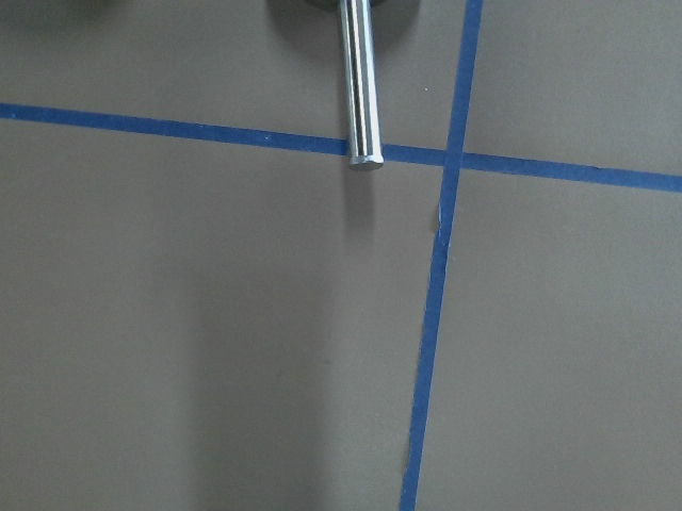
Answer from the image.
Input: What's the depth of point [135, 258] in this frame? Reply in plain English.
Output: Looking through the camera, point [135, 258] is about 32.2 centimeters away.
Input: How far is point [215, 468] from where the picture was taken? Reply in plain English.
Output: From where the picture was taken, point [215, 468] is about 32.4 centimeters away.
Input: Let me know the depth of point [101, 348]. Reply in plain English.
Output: The camera sees point [101, 348] at a depth of 32.7 centimeters.
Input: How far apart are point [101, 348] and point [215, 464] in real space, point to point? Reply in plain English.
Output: The distance from point [101, 348] to point [215, 464] is 10.8 centimeters.
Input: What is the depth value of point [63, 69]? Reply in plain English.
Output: The estimated depth of point [63, 69] from the camera is 32.0 centimeters.
